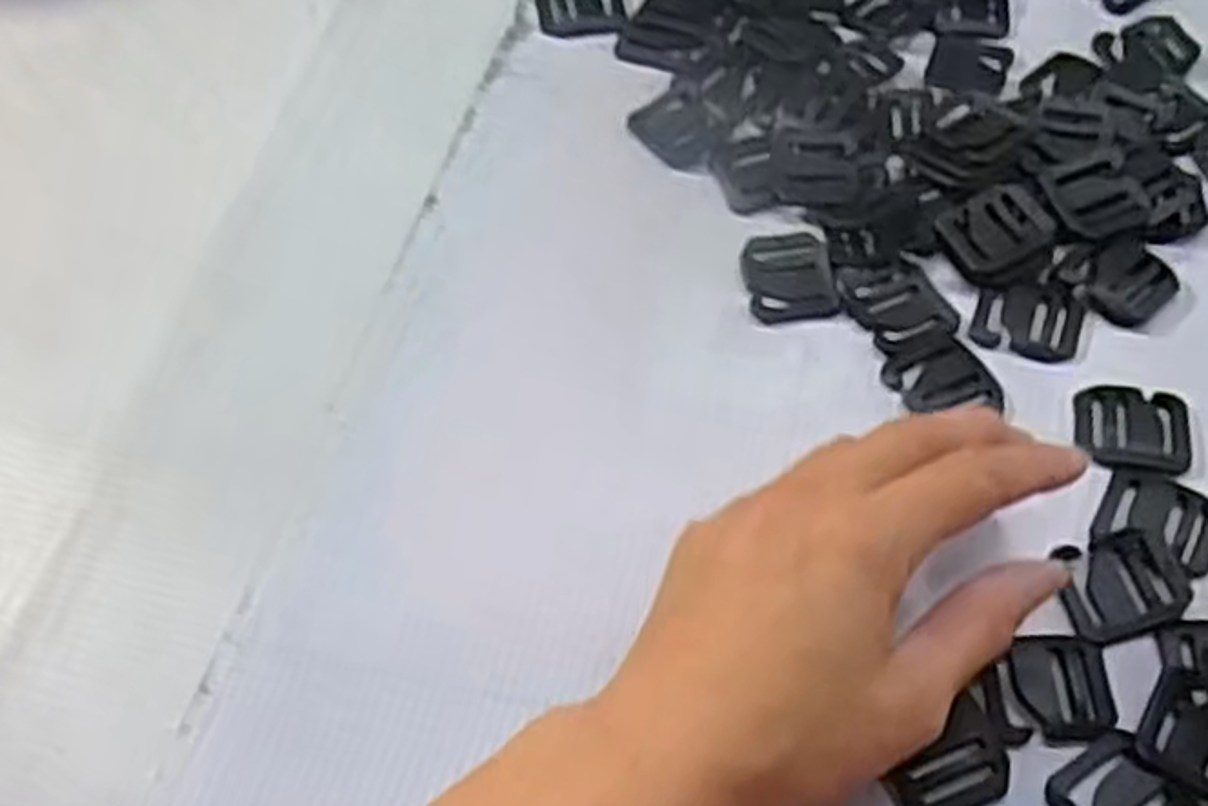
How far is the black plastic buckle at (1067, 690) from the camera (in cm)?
33.8
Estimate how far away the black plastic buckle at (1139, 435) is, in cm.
38.5
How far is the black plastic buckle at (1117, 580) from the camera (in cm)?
35.5
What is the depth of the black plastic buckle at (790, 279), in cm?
41.9
